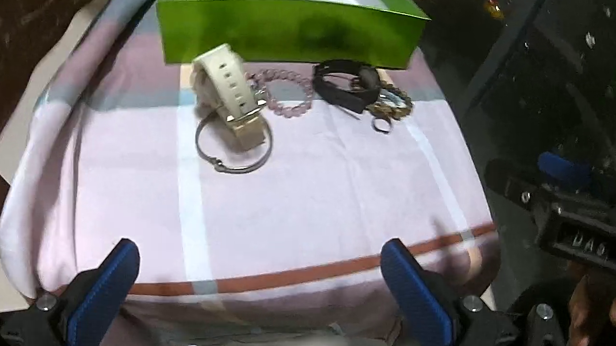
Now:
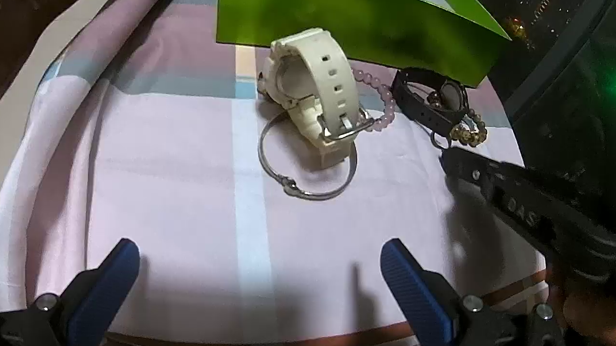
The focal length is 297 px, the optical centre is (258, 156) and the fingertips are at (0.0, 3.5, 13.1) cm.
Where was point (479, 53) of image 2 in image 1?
[405, 38]
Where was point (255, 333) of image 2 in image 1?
[195, 274]
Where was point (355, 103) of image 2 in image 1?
[250, 95]
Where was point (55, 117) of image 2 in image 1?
[47, 132]
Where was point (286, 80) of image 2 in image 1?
[208, 87]
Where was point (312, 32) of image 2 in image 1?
[218, 48]
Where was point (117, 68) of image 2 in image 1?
[90, 93]
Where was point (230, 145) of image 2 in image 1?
[175, 140]
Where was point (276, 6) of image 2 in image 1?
[212, 28]
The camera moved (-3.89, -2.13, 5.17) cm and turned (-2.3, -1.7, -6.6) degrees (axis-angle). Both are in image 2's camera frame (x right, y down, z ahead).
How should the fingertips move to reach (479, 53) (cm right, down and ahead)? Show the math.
In image 1: (405, 38)
Lens distortion: too large to triangulate
Depth by eye ≈ 21.0 cm
Right of the camera ≈ 20.9 cm
Down from the camera ≈ -9.7 cm
From the fingertips = (right, down, depth) - fingertips = (20.9, -9.7, 21.0) - (0.0, 3.5, 13.1) = (20.9, -13.2, 7.9) cm
If I closed now, would that point be between the fingertips? no
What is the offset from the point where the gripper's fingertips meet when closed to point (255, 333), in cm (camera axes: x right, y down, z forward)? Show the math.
In image 1: (195, 274)
Lens distortion: too large to triangulate
Depth by eye ≈ 11.7 cm
Right of the camera ≈ -0.1 cm
Down from the camera ≈ 8.1 cm
From the fingertips = (right, down, depth) - fingertips = (-0.1, 8.1, 11.7) - (0.0, 3.5, 13.1) = (-0.1, 4.6, -1.4) cm
If I closed now, would that point be between the fingertips? no
